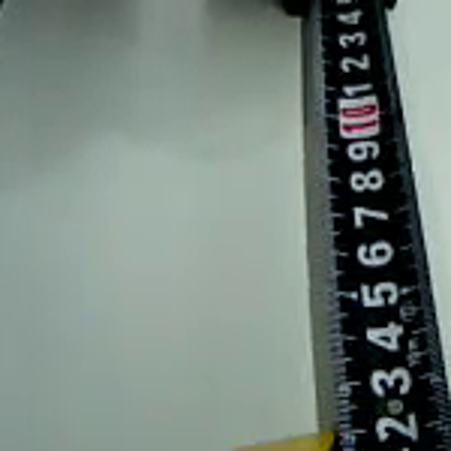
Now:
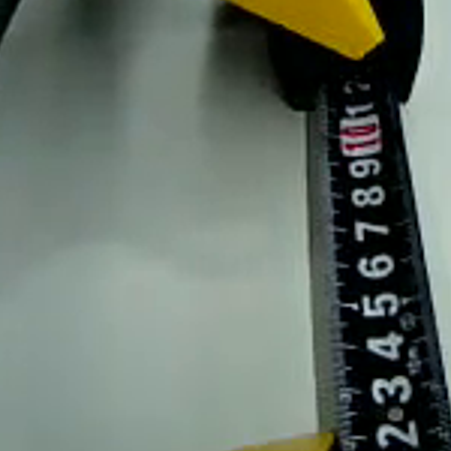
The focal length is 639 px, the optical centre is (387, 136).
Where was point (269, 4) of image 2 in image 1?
out of view
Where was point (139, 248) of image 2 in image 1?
[150, 152]
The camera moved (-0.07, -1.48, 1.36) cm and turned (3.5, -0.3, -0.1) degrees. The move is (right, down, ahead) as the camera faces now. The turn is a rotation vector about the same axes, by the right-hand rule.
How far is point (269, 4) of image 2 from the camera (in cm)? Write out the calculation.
Same point in image 1: out of view, so can't triangulate
Depth ≈ 14.8 cm
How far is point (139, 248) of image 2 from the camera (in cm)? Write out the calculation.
Same point in image 1: (150, 152)
Lens distortion: too large to triangulate
Depth ≈ 16.1 cm
